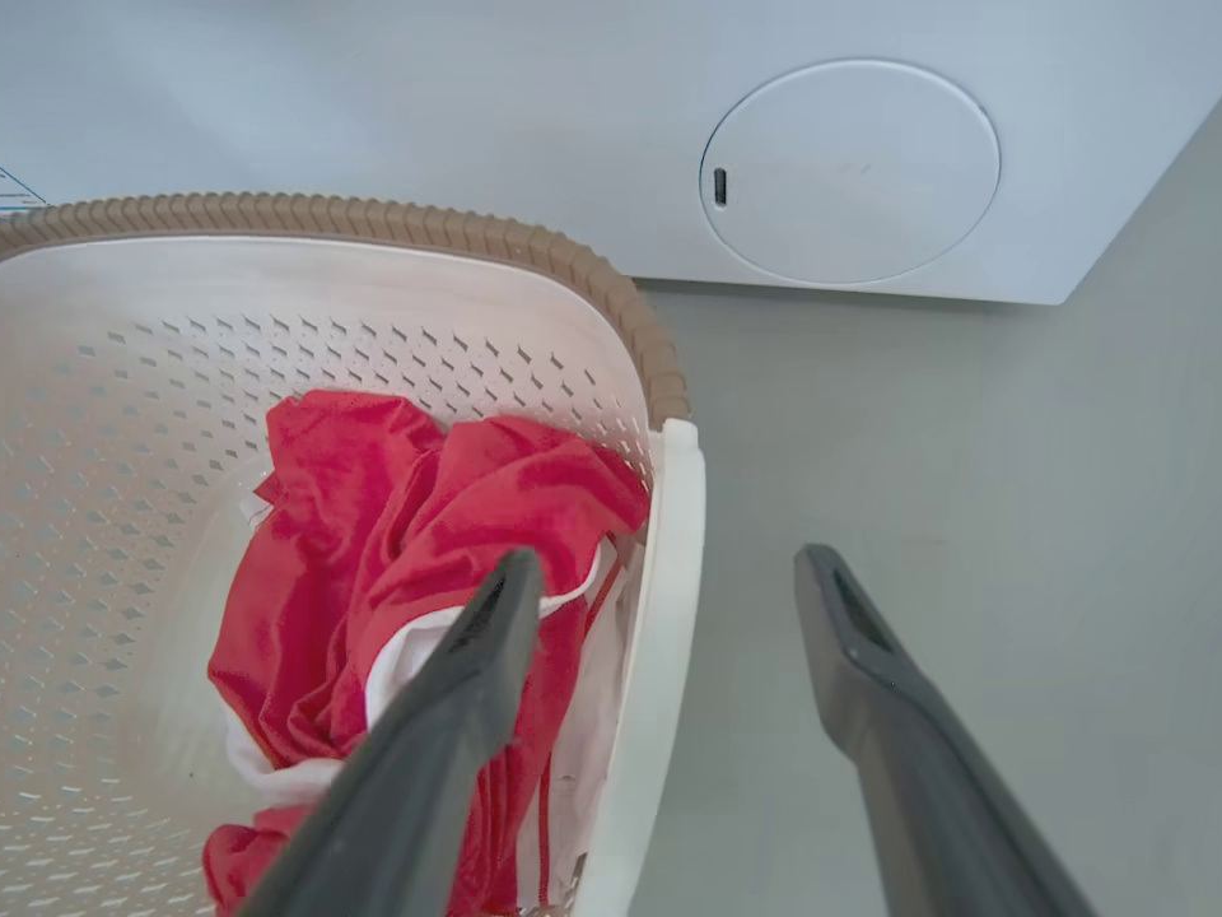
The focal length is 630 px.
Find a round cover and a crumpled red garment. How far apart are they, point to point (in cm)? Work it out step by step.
Round cover: at (848, 172), depth ≈ 22.7 cm
Crumpled red garment: at (378, 535), depth ≈ 23.6 cm
Offset in the image plane ≈ 22.0 cm
Depth offset = 23.6 - 22.7 = 0.9 cm
Total distance = √(offset in the image plane² + depth offset²) = √(22.0² + 0.9²) = 22.0 cm
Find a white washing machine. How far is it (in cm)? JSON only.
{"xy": [351, 88], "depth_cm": 22.8}
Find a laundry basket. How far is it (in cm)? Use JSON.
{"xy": [287, 214], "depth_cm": 18.7}
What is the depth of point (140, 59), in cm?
22.6
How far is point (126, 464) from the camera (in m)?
0.28
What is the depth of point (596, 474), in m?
0.20
